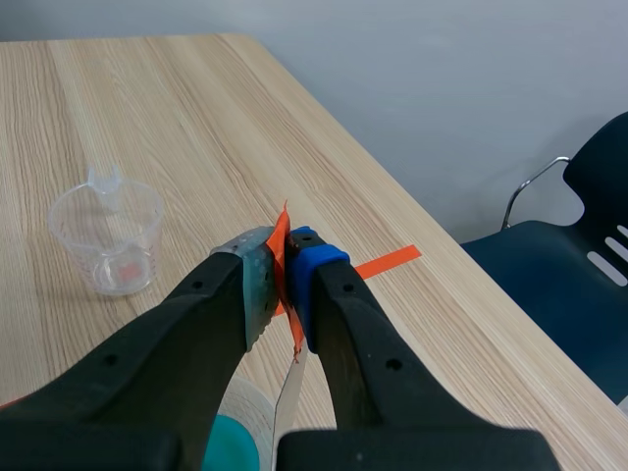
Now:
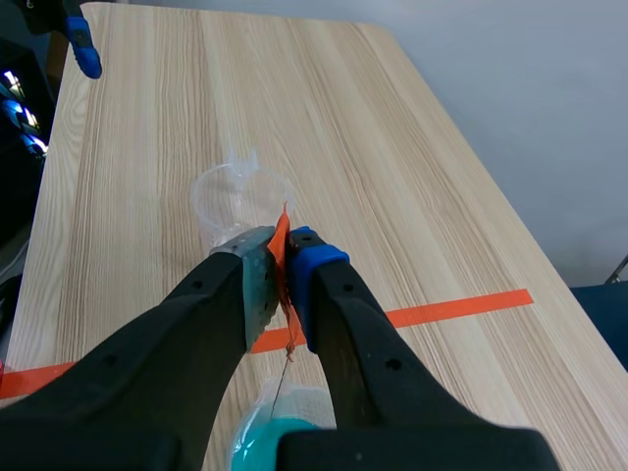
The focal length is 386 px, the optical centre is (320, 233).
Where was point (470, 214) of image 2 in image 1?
[353, 189]
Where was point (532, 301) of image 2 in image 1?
[420, 254]
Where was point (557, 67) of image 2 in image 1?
[410, 46]
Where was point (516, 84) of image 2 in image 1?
[380, 68]
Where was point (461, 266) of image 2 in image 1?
[351, 237]
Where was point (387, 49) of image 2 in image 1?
[253, 53]
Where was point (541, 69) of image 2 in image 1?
[397, 50]
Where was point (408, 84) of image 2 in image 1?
[278, 82]
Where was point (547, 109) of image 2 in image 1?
[412, 85]
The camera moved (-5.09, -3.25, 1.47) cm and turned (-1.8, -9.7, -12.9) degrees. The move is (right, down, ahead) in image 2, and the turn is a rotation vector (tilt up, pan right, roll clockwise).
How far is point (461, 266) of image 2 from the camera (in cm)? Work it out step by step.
Match in image 1: (351, 237)
Lens distortion: small
Corrected for the turn = (351, 237) rotated by (1.8, 9.7, 12.9) degrees = (417, 239)
Disparity in x = 417 − 461 = -44 px
Pixels from centre = 417 − 320 = 97 px
Depth = (focal length × move right − pixels from centre × move ahead) / disparity = (386 × (-5.09) − 97 × 1.47) / (-44) = (-1964.74 − 142.59) / (-44) = -2107.33 / (-44) = 47.9 cm
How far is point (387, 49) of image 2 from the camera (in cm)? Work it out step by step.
Match in image 1: (253, 53)
Lens distortion: small
Corrected for the turn = (253, 53) rotated by (1.8, 9.7, 12.9) degrees = (361, 36)
Disparity in x = 361 − 387 = -26 px
Pixels from centre = 361 − 320 = 41 px
Depth = (focal length × move right − pixels from centre × move ahead) / disparity = (386 × (-5.09) − 41 × 1.47) / (-26) = (-1964.74 − 60.27) / (-26) = -2025.01 / (-26) = 77.9 cm
